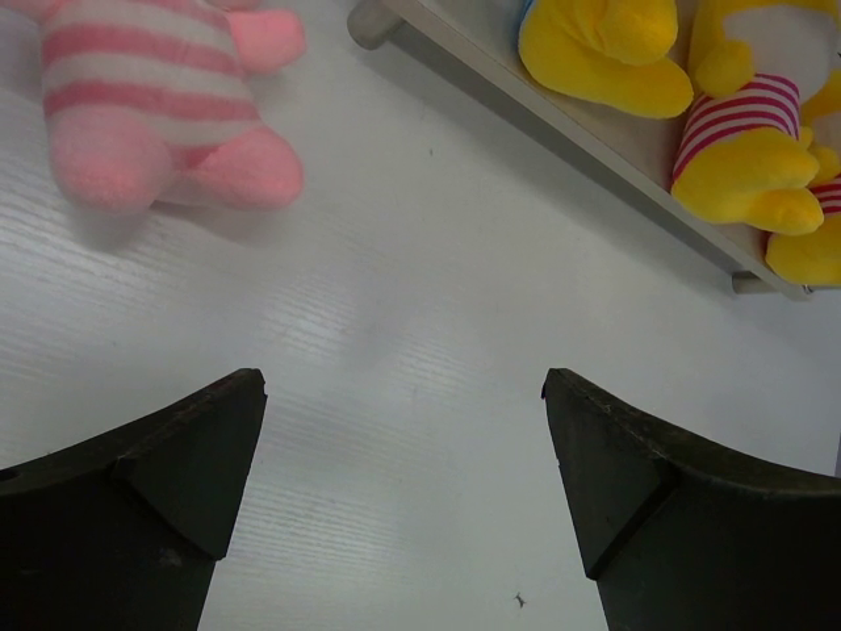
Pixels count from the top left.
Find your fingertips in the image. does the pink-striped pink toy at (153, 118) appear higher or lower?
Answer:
The pink-striped pink toy at (153, 118) is higher in the image.
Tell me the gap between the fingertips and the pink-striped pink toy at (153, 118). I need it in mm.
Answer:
About 137 millimetres straight-line.
